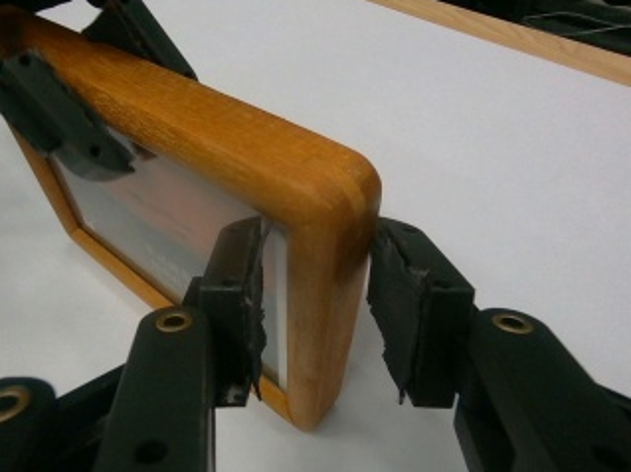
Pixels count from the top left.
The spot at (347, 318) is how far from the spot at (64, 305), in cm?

Approximately 16.1 cm.

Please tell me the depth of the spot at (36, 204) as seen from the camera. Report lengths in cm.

Looks like 25.1 cm.

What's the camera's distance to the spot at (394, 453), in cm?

Roughly 16.6 cm from the viewpoint.

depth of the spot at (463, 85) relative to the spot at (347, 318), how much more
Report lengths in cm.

22.0 cm, approximately.

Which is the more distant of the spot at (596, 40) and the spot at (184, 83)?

The farther one is the spot at (596, 40).

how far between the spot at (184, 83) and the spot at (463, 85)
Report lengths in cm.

Best guess: 27.9 cm.

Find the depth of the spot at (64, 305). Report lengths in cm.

It's 20.4 cm away.

